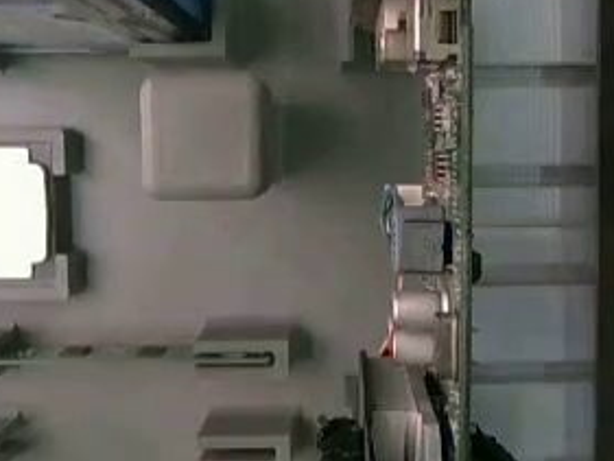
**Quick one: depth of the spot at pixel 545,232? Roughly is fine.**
About 34 cm.

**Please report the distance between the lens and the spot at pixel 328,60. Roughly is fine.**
About 33 cm.

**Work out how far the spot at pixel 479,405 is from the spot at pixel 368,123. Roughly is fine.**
About 12 cm.

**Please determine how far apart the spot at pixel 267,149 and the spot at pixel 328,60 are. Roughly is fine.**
About 14 cm.

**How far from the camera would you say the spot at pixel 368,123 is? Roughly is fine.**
About 34 cm.

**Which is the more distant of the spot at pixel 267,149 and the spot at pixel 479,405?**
The spot at pixel 479,405.

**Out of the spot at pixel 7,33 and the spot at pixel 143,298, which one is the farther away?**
The spot at pixel 143,298.

